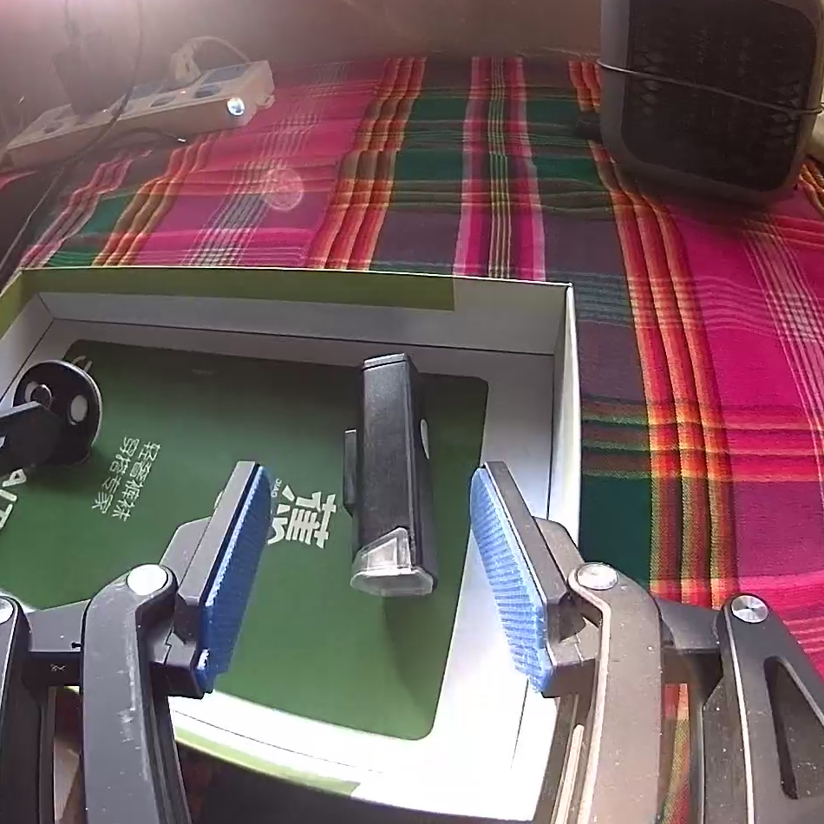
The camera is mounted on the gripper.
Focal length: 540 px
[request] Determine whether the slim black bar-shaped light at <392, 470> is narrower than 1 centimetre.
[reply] no
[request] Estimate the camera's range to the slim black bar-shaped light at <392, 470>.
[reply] around 13.6 centimetres
